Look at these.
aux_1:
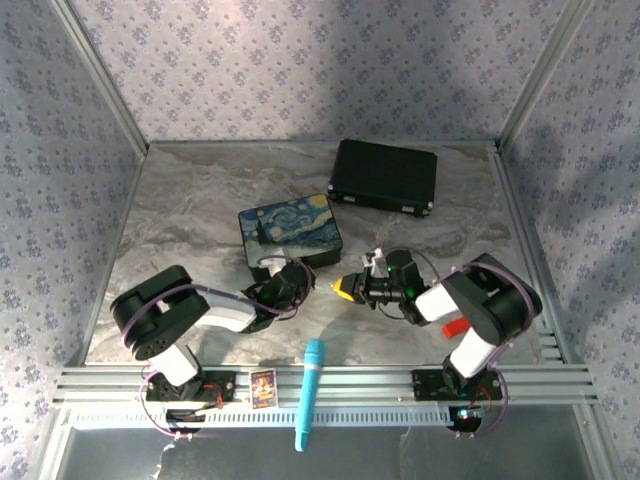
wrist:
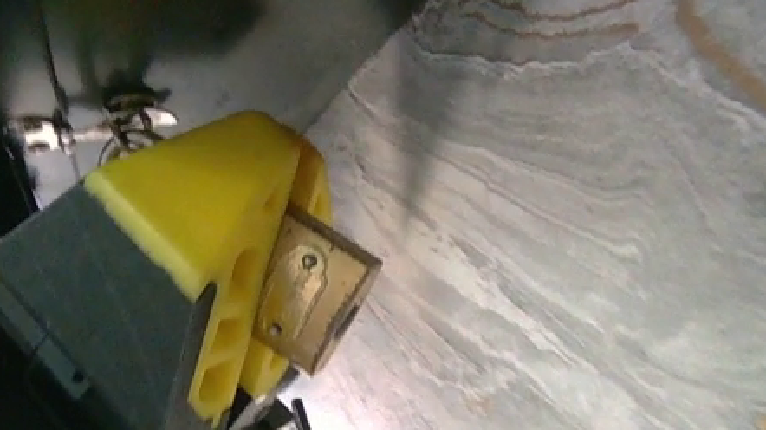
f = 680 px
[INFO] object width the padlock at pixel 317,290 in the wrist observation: 2 cm
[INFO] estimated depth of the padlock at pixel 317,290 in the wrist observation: 14 cm
